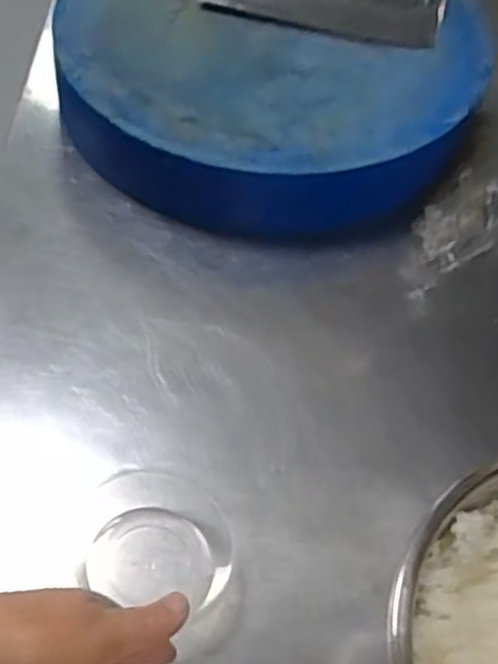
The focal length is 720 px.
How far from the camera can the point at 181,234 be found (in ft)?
2.442

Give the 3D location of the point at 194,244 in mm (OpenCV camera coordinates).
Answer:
(-56, -81, 737)

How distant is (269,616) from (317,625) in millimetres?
35

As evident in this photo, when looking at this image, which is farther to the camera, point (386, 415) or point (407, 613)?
point (386, 415)

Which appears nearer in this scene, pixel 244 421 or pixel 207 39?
pixel 244 421

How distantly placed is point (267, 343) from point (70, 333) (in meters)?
0.178

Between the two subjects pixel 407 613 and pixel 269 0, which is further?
pixel 269 0

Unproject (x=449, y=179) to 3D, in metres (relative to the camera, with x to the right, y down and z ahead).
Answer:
(0.191, -0.140, 0.788)

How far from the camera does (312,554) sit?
21.20 inches

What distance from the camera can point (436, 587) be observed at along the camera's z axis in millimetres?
424

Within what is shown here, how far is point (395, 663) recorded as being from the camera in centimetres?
41.0

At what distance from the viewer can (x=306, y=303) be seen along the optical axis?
709mm

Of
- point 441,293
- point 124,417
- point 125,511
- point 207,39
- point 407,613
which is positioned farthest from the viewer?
point 207,39

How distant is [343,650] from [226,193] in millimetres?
431

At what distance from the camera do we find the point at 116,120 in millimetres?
717

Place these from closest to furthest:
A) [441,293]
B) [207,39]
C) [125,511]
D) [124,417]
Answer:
[125,511] < [124,417] < [441,293] < [207,39]

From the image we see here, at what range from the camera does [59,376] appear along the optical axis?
2.023ft

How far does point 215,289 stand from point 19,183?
0.254 metres

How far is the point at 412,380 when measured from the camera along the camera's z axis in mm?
663

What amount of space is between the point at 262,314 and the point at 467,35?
0.363m

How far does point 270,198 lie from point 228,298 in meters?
0.106

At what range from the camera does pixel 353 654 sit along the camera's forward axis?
0.484 meters

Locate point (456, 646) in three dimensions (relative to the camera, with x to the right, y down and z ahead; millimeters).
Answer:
(118, 179, 400)
